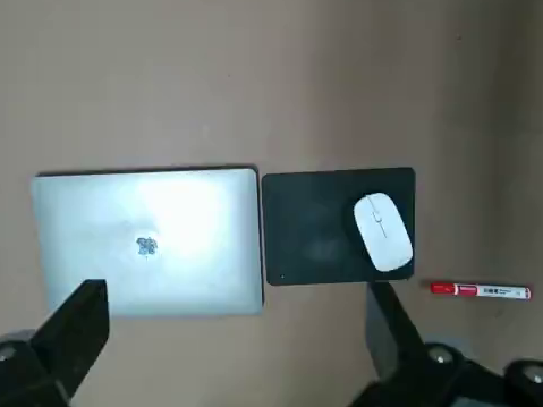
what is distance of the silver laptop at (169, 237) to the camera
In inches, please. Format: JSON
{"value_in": 23.7}

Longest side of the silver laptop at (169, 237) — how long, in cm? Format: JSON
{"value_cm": 30.2}

